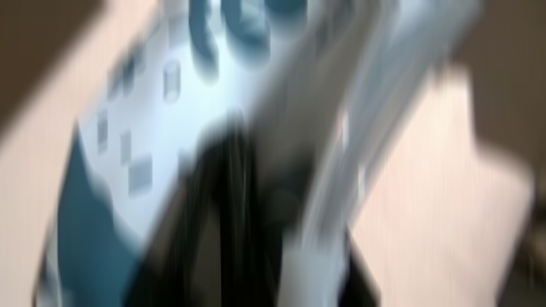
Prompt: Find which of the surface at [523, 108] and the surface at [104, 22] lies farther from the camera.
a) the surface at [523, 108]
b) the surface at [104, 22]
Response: a)

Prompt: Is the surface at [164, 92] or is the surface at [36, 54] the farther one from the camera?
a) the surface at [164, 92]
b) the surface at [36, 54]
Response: b)

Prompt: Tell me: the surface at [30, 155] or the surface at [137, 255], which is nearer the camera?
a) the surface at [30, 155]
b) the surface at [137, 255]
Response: b)

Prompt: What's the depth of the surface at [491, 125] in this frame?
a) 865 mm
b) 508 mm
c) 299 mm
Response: c)

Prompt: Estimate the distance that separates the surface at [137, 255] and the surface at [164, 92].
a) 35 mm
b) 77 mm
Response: a)

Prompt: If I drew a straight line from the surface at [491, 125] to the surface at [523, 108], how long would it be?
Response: 23 mm

